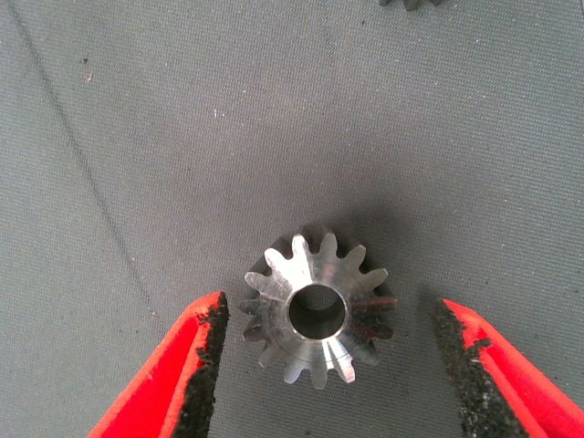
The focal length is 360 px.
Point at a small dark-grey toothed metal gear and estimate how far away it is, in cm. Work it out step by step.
Location: (319, 341)
Opposite edges: (253, 314), (393, 306)
Apparent size = √((393 - 253)² + (314 - 306)²) = 140 px
True size ≈ 4.0 cm
Depth = focal length × true size / apparent size = 360 × 4.0 / 140 = 10.3 cm
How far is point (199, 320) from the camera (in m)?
0.082
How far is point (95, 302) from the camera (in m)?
0.123
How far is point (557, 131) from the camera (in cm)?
10.9
